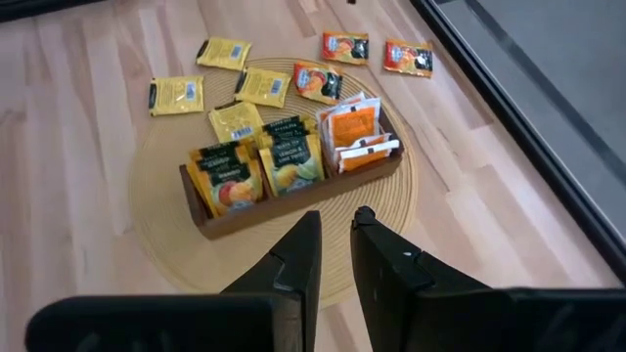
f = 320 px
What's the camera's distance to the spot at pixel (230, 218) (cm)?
around 34 centimetres

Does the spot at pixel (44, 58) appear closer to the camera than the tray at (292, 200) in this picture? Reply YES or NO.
NO

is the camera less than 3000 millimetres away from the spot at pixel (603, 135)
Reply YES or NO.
YES

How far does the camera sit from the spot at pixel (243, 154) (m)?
around 0.35 metres

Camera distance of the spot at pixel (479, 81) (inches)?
around 19 inches

